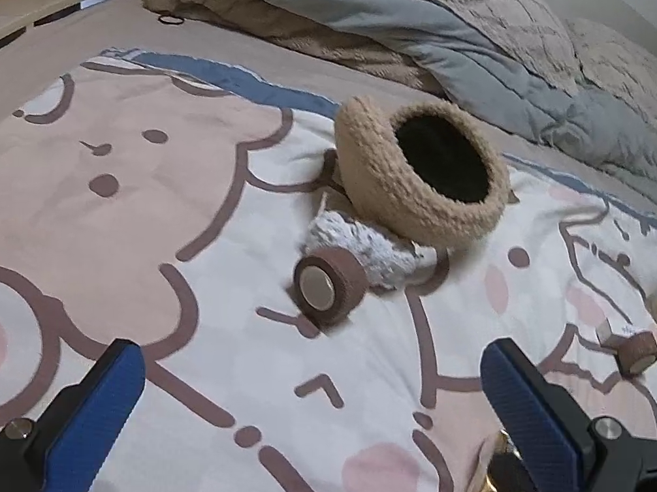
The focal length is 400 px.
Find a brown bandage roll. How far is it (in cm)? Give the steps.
Position in the image: (330, 280)
Edge pixels: (298, 305), (360, 263)
Size in the image = √((360 − 298)² + (305 − 263)²) = 75 px
Actual size ≈ 5.0 cm
Distance = focal length × actual size / size in the image = 400 × 5.0 / 75 = 26.7 cm
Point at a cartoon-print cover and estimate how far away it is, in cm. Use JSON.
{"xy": [286, 474], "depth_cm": 17.4}
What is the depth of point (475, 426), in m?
0.215
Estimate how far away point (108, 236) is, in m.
0.249
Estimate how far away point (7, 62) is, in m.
0.371
